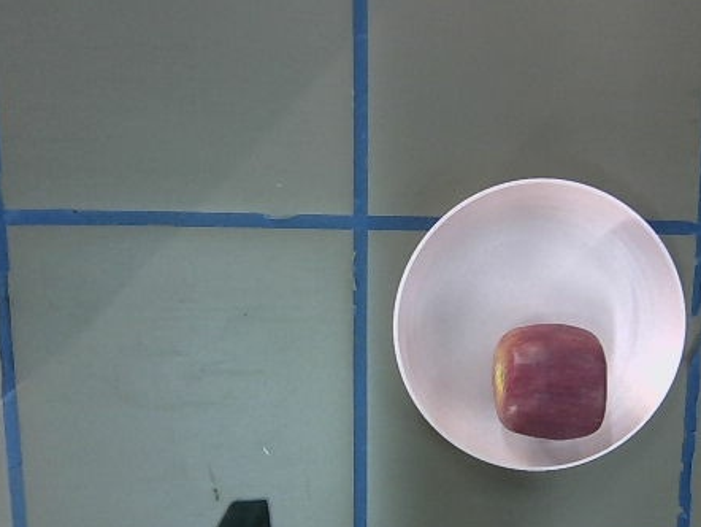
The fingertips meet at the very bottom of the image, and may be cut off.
<question>Camera frame question: should the TCP go up or down to point at the bowl at 530,253?
a. down
b. up</question>
<answer>b.</answer>
<question>Determine the axial distance between the fingertips and the bowl at 530,253.
a. 8 centimeters
b. 22 centimeters
c. 14 centimeters
d. 36 centimeters</question>
<answer>d.</answer>
<question>Is the bowl at 530,253 positioned to the left or right of the gripper in this frame?
a. left
b. right</question>
<answer>b.</answer>
